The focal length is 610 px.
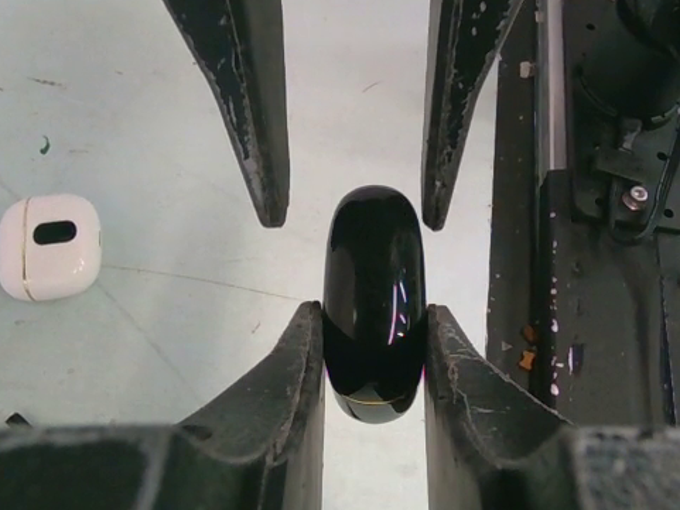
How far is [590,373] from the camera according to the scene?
0.294 meters

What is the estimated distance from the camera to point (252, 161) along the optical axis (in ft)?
0.438

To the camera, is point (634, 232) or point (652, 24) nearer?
point (652, 24)

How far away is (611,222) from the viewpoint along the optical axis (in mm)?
323

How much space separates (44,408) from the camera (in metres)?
0.284

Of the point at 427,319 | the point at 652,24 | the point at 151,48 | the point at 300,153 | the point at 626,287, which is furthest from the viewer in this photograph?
the point at 151,48

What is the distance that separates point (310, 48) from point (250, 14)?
288mm

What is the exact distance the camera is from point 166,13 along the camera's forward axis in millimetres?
396

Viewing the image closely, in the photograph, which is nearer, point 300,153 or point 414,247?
point 414,247

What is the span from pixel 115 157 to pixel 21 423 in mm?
145

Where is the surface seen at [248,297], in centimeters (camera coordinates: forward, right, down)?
(31.1, -4.5, 2.1)

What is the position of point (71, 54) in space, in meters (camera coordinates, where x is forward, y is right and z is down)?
(0.378, -0.161, -0.121)

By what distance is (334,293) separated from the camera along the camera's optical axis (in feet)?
0.439

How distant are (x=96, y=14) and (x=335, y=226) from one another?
32.7 centimetres

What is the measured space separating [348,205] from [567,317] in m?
0.207

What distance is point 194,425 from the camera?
0.080 meters

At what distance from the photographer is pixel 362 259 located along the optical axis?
0.437 feet

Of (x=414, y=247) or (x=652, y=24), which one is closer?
(x=414, y=247)

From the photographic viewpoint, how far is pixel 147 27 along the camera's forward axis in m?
0.389

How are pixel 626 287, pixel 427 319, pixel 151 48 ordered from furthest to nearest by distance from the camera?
1. pixel 151 48
2. pixel 626 287
3. pixel 427 319

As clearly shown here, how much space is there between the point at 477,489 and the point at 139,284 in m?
0.276

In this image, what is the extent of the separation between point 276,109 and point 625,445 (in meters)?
0.114

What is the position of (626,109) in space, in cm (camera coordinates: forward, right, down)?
(34.3, 17.0, -8.6)
